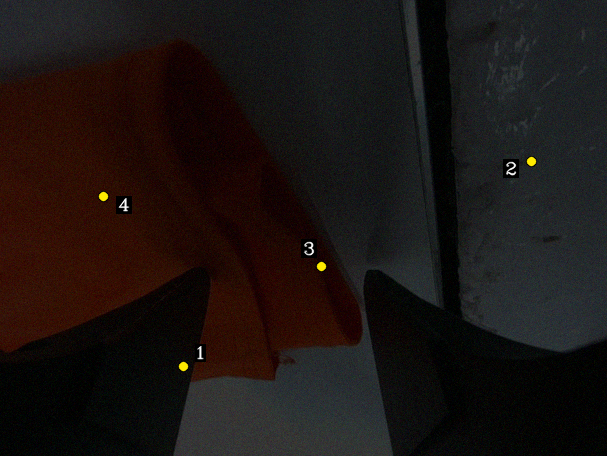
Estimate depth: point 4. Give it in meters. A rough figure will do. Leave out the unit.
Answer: 0.12
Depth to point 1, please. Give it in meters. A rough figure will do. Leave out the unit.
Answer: 0.12
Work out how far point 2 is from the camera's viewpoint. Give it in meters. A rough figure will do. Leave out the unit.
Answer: 0.12
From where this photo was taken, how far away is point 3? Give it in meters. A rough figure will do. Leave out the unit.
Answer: 0.15
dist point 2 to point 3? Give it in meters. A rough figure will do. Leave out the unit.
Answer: 0.08
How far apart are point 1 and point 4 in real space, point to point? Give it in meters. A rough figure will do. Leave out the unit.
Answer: 0.06
